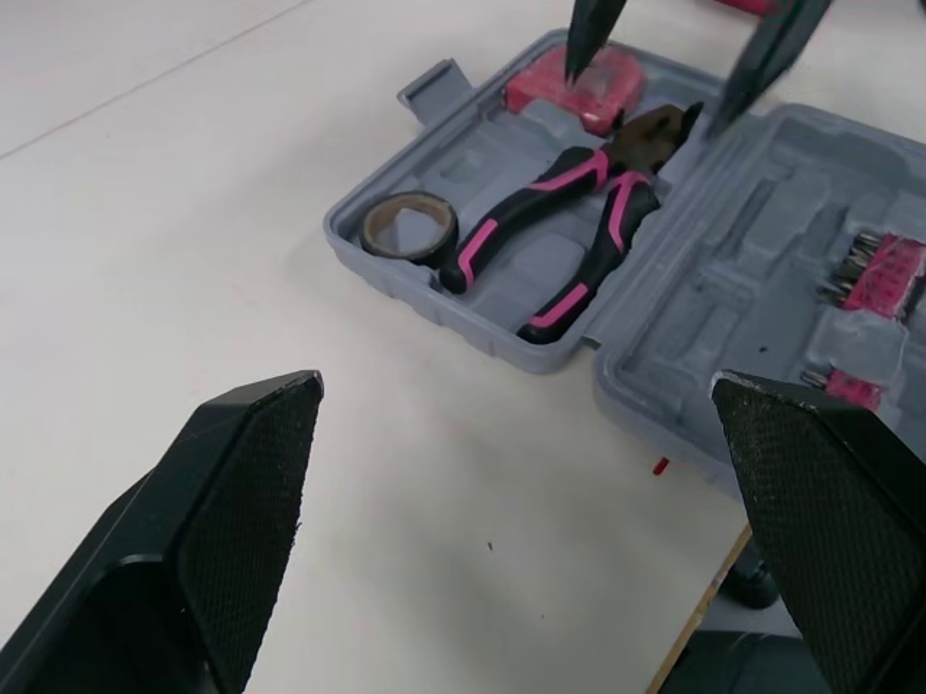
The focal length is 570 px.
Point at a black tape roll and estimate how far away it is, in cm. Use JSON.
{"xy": [381, 216], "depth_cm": 25.8}
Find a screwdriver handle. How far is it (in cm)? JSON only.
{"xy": [576, 174], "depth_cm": 25.4}
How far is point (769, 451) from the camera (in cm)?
8.3
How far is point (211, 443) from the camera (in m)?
0.07
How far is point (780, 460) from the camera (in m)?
0.08
